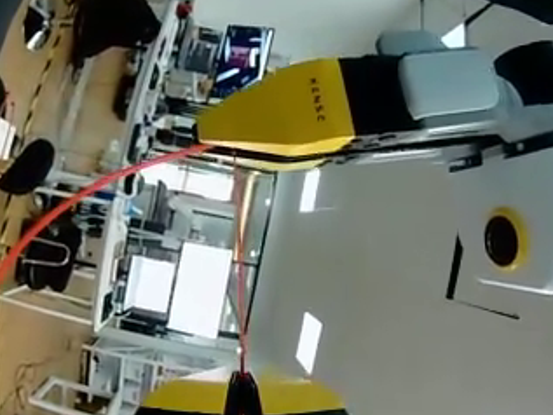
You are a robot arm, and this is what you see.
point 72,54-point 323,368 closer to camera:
point 72,54
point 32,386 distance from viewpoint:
2.37 m
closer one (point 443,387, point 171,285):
point 443,387
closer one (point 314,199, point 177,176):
point 314,199
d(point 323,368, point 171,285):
1.85 m
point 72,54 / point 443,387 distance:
3.29 m
